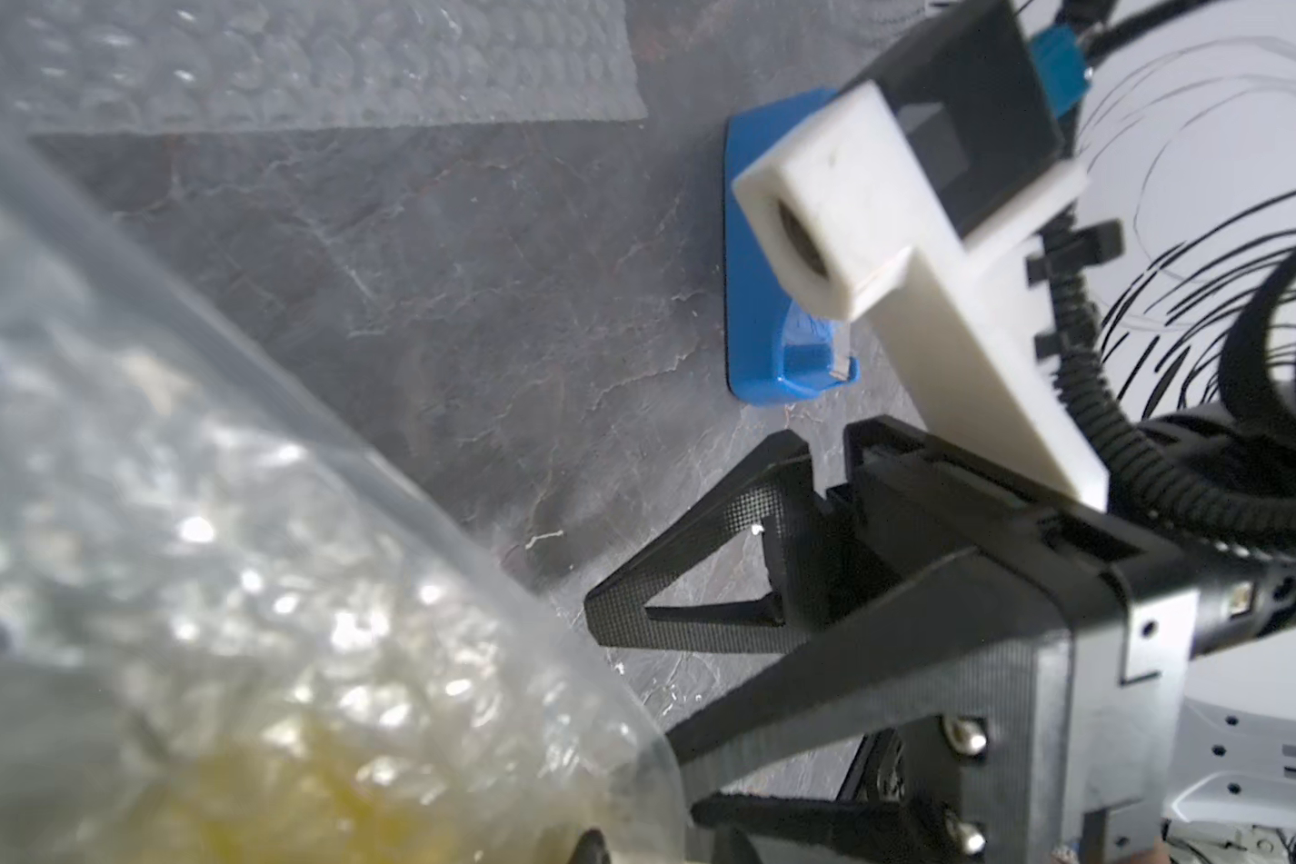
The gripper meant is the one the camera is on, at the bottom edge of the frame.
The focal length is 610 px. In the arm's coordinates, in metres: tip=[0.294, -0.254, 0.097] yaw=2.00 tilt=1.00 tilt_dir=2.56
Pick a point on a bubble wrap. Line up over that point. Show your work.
Bubble wrap: at (147, 42)
Where the gripper would land: (372, 720)
Error right in the picture ≈ -0.043 m
Error up in the picture ≈ 0.131 m
Picture right, in the arm's axes = (cos(yaw), sin(yaw)) = (cos(2.00), sin(2.00)) = (-0.416, 0.909)
Picture up, in the arm's axes = (-sin(yaw), cos(yaw)) = (-0.909, -0.416)
Move = error right × picture right + error up × picture up = -0.043 × (-0.416, 0.909) + 0.131 × (-0.909, -0.416) = (-0.101, -0.094) m
Goal = tip + move = (0.294, -0.254) + (-0.101, -0.094) = (0.193, -0.348) m
Length of the move = √((-0.101)² + (-0.094)²) = 0.138 m
Lined up already (within 0.02 m)? 0.138 ≥ 0.02, so no
